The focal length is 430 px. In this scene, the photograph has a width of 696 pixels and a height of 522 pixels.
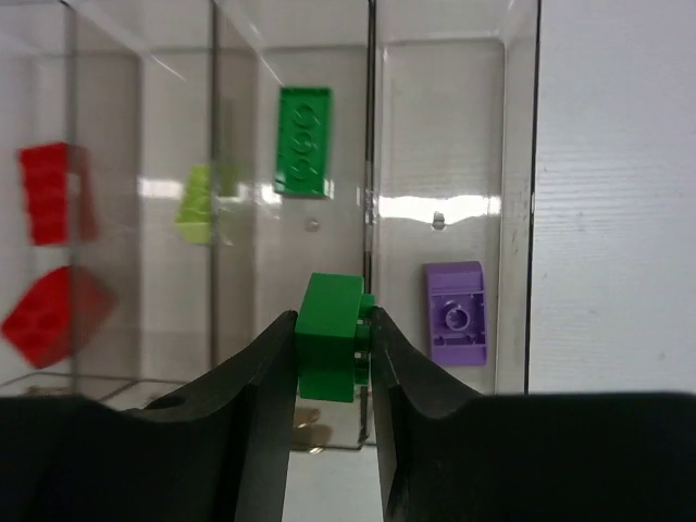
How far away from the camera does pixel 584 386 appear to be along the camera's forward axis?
259 mm

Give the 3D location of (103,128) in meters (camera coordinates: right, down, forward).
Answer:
(-0.148, -0.081, 0.255)

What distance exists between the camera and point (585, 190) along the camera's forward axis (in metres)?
0.253

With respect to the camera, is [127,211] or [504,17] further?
[127,211]

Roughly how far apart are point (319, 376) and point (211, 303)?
0.108m

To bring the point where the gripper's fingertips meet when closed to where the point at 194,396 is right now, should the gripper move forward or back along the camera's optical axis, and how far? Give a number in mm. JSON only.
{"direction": "back", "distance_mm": 72}

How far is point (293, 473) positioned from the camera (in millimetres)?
283

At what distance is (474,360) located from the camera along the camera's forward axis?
245 millimetres

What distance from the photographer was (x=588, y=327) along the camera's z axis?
0.257 meters

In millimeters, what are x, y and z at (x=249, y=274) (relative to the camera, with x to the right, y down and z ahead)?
(-64, 7, 273)

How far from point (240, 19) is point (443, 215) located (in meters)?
0.179

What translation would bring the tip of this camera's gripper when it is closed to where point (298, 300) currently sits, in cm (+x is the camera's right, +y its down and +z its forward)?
(-2.8, 0.4, 12.7)

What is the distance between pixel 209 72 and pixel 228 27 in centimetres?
5.5

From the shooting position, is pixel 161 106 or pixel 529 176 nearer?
pixel 529 176

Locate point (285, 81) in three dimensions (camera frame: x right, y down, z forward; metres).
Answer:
(-0.041, -0.116, 0.271)

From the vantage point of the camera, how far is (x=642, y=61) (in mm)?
246

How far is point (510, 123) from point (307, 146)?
0.123m

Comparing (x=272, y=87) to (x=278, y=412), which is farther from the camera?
(x=272, y=87)

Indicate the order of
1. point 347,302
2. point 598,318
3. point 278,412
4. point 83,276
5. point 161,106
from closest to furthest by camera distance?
point 278,412
point 347,302
point 83,276
point 598,318
point 161,106

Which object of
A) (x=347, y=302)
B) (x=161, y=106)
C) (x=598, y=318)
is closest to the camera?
(x=347, y=302)

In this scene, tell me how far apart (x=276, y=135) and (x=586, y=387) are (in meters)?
0.247

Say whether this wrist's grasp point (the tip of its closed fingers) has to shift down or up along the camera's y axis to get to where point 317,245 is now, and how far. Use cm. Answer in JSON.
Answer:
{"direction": "up", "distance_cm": 3.1}

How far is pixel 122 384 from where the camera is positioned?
0.281m

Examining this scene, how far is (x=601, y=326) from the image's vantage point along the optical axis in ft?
0.840

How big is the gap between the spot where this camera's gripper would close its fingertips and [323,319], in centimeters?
2.1

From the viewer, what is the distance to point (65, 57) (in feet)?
0.941

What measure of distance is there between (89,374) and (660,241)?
1.112 ft
